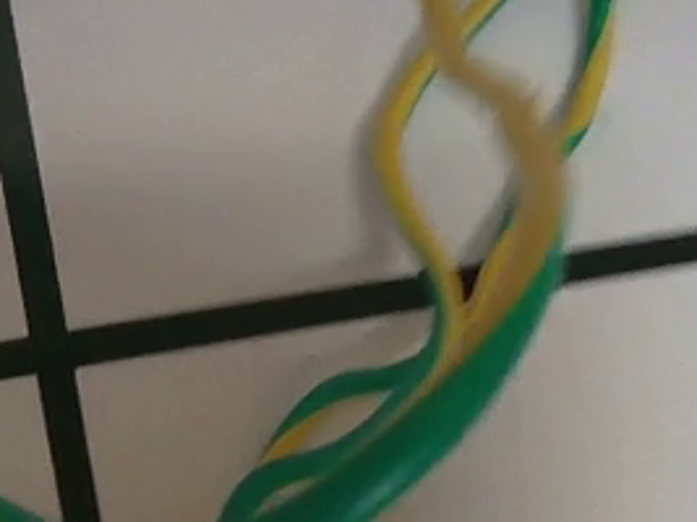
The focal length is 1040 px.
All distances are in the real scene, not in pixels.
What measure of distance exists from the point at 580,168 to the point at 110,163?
50 mm

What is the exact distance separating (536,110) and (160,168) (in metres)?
0.041

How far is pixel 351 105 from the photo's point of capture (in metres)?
0.112

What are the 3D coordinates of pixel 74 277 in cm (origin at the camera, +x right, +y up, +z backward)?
(-2.8, -0.2, -10.5)

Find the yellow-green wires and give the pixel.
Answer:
(497,327)

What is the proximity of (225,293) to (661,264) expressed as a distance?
48 millimetres

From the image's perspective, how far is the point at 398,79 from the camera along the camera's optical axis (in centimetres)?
11.3

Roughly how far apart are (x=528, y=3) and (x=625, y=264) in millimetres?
30

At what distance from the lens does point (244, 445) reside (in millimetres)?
106

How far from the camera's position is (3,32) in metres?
0.106

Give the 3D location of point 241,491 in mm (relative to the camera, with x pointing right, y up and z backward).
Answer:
(-11, -24, -106)

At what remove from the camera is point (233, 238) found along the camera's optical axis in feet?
0.355

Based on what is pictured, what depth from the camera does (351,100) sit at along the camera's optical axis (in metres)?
0.112

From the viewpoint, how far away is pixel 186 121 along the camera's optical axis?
10.9 cm

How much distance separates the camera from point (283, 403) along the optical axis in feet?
0.353
